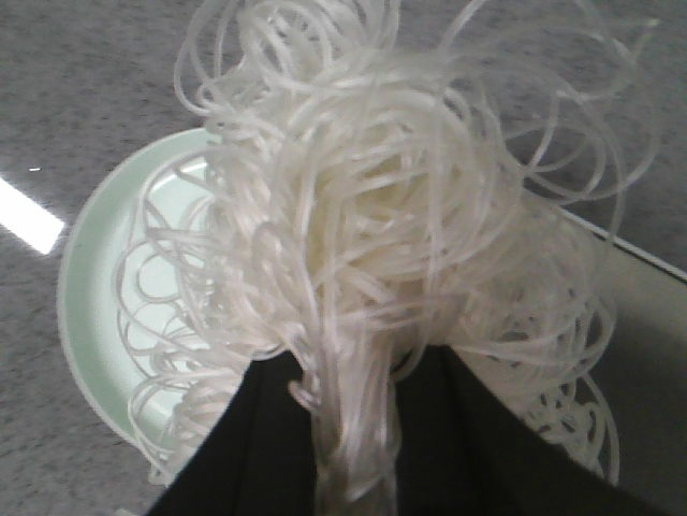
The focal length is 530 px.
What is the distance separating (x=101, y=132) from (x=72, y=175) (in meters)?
0.032

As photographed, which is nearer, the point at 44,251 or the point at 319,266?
the point at 319,266

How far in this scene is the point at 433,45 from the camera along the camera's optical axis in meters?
0.304

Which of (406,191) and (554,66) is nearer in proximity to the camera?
(406,191)

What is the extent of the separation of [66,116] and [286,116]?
277mm

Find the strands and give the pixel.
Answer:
[377,214]

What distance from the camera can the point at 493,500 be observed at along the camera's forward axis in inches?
2.69

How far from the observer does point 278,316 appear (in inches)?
4.28

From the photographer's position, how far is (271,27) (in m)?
0.133

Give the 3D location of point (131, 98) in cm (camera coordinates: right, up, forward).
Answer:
(-13.0, 9.2, 33.3)

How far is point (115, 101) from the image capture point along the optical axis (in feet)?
1.097

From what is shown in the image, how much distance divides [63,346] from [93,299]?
0.095 ft

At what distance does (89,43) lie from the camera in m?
0.345

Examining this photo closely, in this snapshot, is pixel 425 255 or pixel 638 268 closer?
pixel 425 255

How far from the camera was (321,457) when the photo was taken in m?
0.092

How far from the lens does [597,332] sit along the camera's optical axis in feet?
0.775

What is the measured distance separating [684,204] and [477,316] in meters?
0.205

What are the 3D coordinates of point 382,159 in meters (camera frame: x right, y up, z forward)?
(0.009, 0.019, 0.115)
